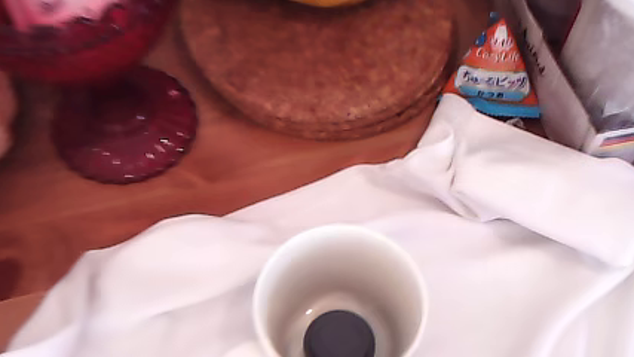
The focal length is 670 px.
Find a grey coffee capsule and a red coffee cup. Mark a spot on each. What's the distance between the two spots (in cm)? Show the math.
Grey coffee capsule: pixel (339, 342), depth ≈ 35.2 cm
Red coffee cup: pixel (339, 311), depth ≈ 36.6 cm
Difference across the image ≈ 1.5 cm
Depth difference = 36.6 - 35.2 = 1.4 cm
Straight-line distance = √(difference across the image² + depth difference²) = √(1.5² + 1.4²) = 2.1 cm
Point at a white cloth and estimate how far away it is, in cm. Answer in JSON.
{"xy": [576, 329], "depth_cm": 39.2}
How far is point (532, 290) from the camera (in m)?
0.403
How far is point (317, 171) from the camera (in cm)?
44.0
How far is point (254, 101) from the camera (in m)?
0.432
